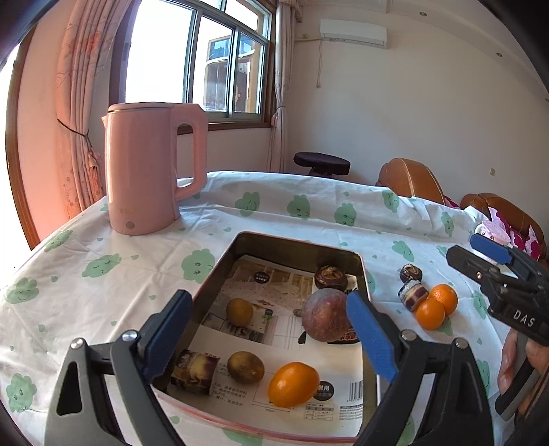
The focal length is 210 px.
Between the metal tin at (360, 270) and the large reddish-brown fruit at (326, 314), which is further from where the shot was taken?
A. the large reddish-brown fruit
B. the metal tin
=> B
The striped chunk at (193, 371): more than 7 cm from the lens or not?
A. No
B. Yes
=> B
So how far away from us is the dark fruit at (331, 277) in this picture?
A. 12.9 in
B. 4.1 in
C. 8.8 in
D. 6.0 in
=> C
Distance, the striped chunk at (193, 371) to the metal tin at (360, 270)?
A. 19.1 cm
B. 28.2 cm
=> A
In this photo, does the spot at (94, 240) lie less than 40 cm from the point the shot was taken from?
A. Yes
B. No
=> A
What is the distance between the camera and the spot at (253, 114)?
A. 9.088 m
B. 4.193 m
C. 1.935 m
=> C
